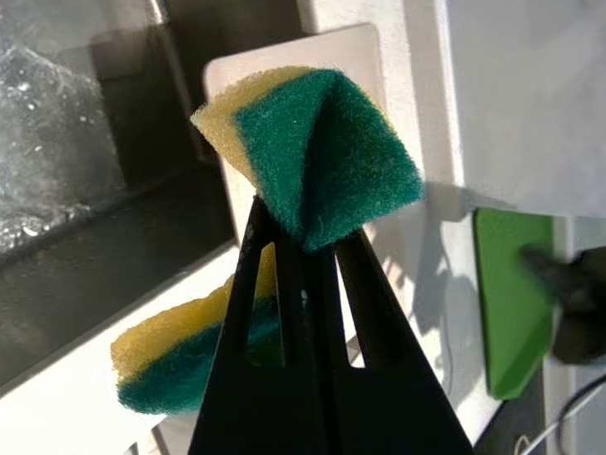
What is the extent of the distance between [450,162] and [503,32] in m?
0.163

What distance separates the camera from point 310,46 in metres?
0.508

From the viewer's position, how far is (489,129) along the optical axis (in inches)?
25.98

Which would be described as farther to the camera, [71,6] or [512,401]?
[512,401]

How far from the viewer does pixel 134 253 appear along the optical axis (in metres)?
0.494

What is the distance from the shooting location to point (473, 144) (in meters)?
0.680

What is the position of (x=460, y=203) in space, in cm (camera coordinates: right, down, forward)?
(20.1, -3.1, 72.7)

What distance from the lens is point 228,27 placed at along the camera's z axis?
582 mm

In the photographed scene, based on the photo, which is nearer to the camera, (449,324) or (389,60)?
(389,60)

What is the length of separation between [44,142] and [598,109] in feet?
1.886

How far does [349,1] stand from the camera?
555 mm

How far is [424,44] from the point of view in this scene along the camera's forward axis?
63.5 cm

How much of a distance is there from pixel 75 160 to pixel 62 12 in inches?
6.16

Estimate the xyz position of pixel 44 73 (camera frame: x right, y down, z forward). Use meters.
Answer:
(-0.270, -0.160, 0.541)

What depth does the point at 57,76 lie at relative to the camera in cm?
55.2

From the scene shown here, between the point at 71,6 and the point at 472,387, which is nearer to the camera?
the point at 71,6

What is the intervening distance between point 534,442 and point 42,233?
985 mm

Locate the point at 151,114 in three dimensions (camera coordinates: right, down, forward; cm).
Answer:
(-18.1, -13.5, 63.4)

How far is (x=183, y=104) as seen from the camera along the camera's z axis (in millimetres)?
665

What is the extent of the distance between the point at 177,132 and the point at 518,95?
39.5cm

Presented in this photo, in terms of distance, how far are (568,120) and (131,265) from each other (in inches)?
18.80
